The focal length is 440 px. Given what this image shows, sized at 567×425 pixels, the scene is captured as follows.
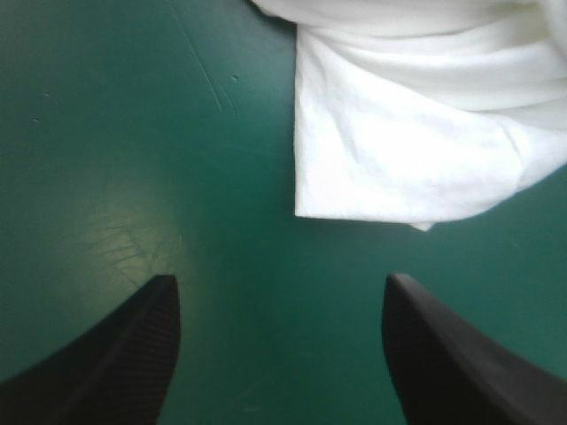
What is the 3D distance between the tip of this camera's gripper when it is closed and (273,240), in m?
0.09

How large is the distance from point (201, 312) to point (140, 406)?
129 millimetres

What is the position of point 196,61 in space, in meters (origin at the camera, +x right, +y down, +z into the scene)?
(-0.038, -0.059, 0.200)

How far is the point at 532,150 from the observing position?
197mm

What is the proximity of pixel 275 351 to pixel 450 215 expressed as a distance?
10.8cm

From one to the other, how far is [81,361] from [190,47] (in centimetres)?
15.5

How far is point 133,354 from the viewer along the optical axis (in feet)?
0.29

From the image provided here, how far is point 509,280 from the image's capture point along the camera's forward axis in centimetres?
21.1

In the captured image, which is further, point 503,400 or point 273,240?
point 273,240

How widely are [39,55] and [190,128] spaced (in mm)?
75

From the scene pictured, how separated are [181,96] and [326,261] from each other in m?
0.10

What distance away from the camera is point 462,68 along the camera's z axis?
0.19m

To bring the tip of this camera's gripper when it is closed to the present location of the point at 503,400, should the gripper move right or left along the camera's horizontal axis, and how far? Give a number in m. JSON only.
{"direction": "right", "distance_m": 0.031}

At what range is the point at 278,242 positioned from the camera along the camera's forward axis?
0.695ft

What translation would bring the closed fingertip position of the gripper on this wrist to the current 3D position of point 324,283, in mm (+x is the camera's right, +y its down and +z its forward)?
(20, 14, 95)

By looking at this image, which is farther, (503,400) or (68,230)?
(68,230)

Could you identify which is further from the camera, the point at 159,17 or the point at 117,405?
the point at 159,17

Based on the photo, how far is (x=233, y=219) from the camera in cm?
21.1

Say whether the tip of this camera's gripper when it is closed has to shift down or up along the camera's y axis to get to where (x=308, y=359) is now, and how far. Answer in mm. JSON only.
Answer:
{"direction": "down", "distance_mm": 54}

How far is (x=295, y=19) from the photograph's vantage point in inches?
7.45

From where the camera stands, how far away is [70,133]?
0.677 ft

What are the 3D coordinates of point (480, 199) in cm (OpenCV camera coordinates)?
(9.1, 0.4, 20.0)

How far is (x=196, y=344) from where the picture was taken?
0.22m

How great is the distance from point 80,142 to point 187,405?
0.469 ft

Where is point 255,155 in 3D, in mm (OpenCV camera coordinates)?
(-11, -17, 205)
